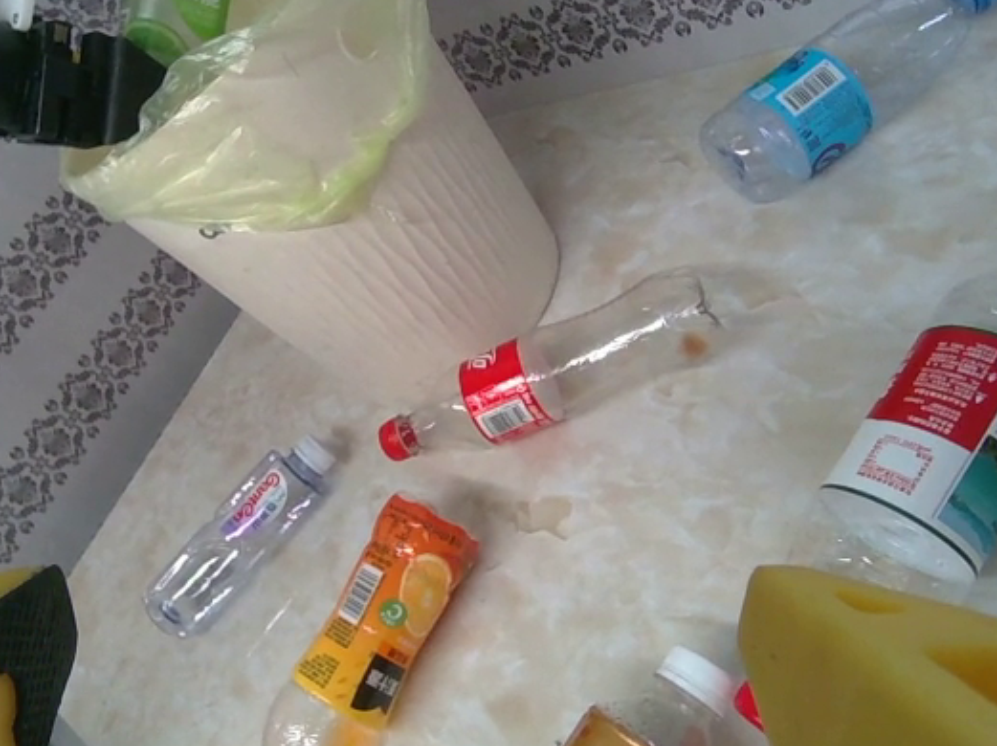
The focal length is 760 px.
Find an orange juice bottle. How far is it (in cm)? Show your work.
Pixel: (328, 722)
Opposite edges: (324, 626), (407, 668)
Size in the image = sqrt((407 - 324)^2 + (668 - 626)^2) = 93 px
Real size ≈ 5.4 cm
Distance = focal length * real size / size in the image = 760 * 5.4 / 93 = 44.1 cm
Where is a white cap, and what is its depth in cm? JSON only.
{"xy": [684, 666], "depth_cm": 32.4}
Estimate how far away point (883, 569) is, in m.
0.34
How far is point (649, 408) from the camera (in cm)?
47.2
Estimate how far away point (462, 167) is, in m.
0.50
